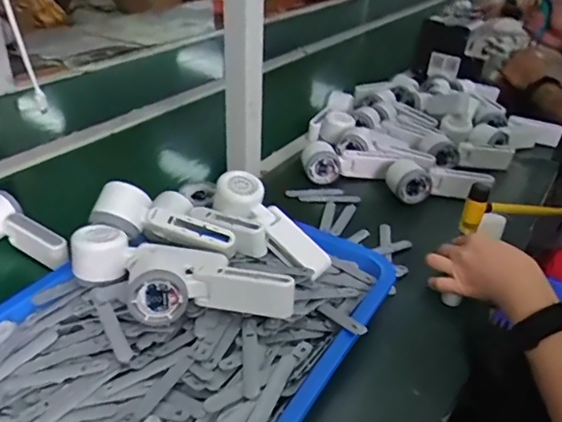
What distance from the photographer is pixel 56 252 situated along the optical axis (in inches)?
24.23

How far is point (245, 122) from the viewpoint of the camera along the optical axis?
2.572 feet

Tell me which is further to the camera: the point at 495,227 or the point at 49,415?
the point at 495,227

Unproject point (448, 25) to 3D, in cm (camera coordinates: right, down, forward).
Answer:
(44.0, -48.6, 136.1)

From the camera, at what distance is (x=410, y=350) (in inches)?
20.69

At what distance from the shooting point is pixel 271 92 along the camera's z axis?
2.628m

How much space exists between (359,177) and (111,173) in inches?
35.53

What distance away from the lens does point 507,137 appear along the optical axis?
3.208 ft

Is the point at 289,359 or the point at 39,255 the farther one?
the point at 39,255

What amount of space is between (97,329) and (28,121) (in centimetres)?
95.0

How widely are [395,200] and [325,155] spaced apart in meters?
0.137

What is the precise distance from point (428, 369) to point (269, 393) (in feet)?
0.544

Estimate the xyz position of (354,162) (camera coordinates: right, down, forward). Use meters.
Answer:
(0.123, -0.082, 0.863)

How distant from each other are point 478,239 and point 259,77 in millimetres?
387

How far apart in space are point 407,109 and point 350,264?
0.537 meters

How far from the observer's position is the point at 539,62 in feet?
4.210

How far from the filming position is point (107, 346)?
489 millimetres

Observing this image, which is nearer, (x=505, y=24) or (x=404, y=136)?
(x=404, y=136)

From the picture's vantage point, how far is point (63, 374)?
18.52 inches

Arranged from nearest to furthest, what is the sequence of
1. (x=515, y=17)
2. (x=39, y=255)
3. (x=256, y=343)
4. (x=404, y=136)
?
(x=256, y=343)
(x=39, y=255)
(x=404, y=136)
(x=515, y=17)

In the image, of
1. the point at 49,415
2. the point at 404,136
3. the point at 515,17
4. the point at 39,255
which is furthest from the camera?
the point at 515,17

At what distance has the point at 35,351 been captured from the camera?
0.492m

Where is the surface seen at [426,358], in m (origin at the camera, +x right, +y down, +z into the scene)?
(0.146, 0.148, 0.514)
